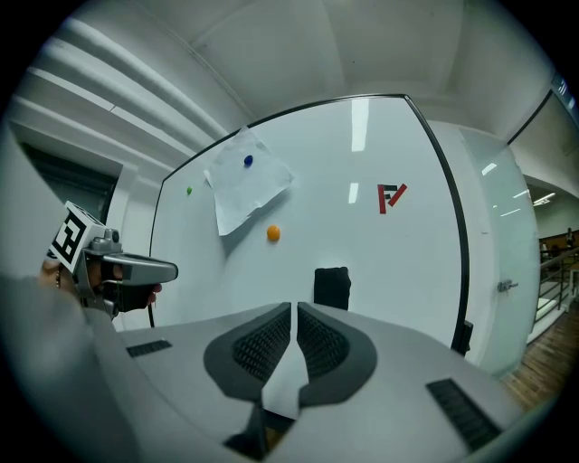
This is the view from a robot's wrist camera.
Give me the range from the camera to pixel (297, 146). Use centimetres. Write numbers in words. -> thirty centimetres
At what distance from the camera does pixel (173, 298) appear? Use centimetres. Write numbers in words. -> forty-one centimetres
how far away is pixel (254, 108) from the camera in this shot
Use centimetres. Write numbers in words. -> one hundred fifty-four centimetres
Checking: how far is pixel (394, 229) from my camera right now? Use centimetres. Write numbers in words. -> twenty centimetres
How far back from the lens is pixel (399, 316)? Use centimetres. Write numbers in words. -> seventeen centimetres
Which is nearer to us in this shot, pixel (254, 203) or pixel (226, 136)? -> pixel (254, 203)
